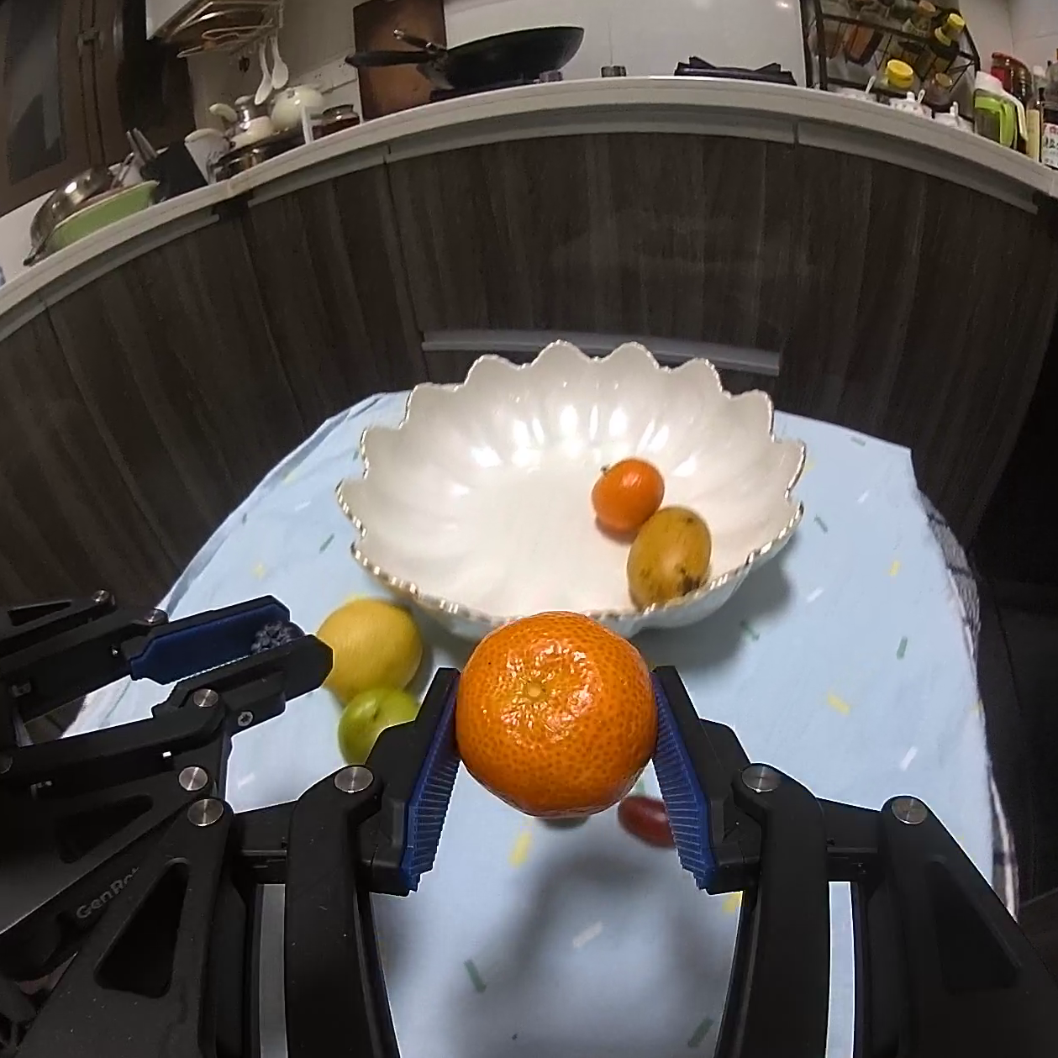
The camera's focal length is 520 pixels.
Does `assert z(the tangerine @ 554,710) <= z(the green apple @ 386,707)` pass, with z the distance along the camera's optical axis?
Yes
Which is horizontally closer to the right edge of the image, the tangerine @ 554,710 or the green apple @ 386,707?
The tangerine
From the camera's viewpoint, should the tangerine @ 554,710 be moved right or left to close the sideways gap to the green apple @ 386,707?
Left
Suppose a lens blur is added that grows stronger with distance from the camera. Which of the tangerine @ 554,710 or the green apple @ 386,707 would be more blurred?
The green apple
